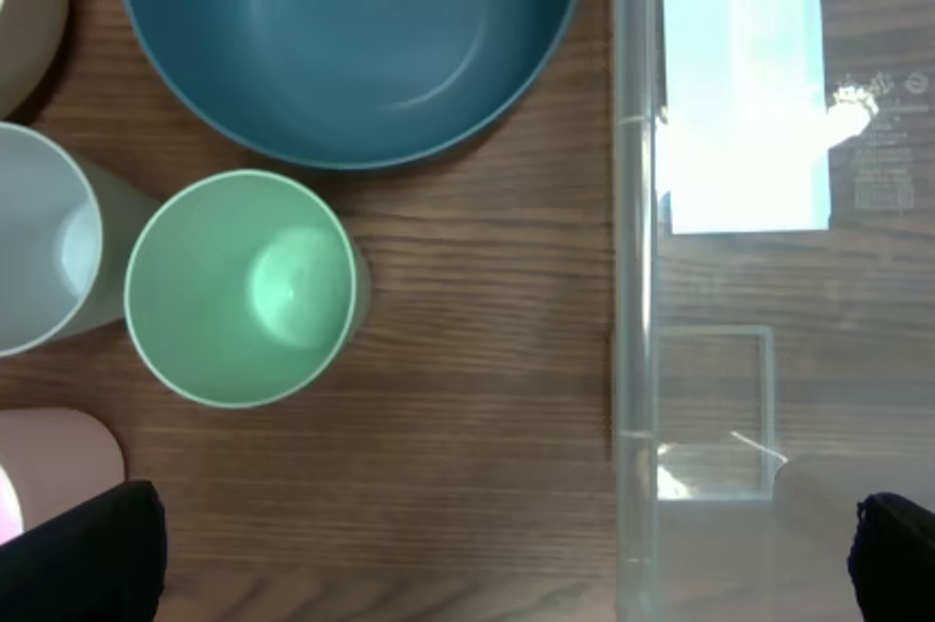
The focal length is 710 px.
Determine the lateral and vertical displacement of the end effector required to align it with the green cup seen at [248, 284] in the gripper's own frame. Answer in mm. 116 to the left, then 68 down
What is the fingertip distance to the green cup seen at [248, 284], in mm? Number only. 241
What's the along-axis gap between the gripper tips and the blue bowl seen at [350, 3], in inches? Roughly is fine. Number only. 10
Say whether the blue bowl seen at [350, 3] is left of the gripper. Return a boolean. True
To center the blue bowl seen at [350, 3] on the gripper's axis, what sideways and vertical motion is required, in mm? 74 to the left, then 41 up
